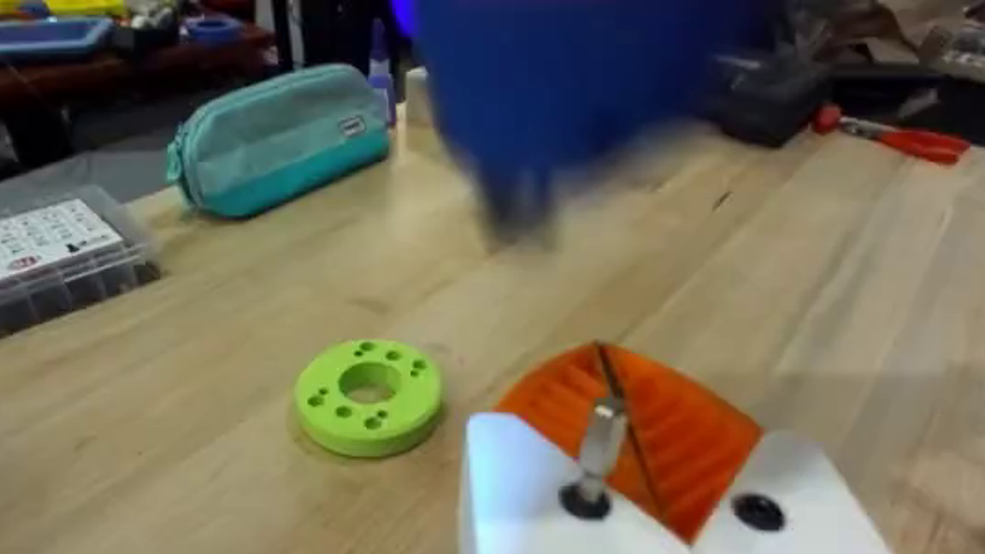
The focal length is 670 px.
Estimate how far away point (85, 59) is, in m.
1.34
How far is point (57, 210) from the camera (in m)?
0.55
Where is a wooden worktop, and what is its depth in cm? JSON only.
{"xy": [185, 516], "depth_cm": 35.0}
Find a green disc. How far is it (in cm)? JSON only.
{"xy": [369, 394], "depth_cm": 42.1}
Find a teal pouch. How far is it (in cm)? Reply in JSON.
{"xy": [271, 133], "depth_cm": 62.0}
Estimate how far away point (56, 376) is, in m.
0.44
